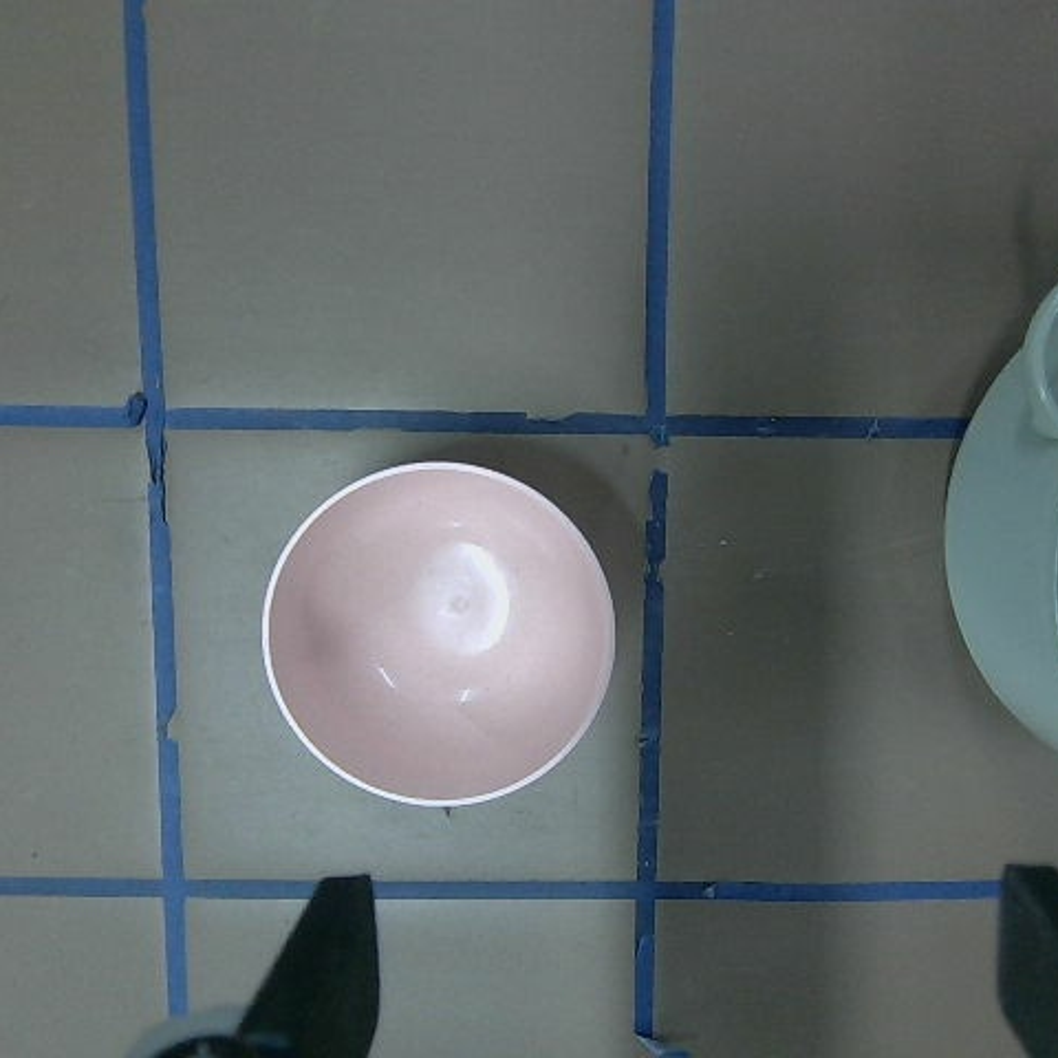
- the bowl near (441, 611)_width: 15 cm
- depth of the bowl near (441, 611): 49 cm
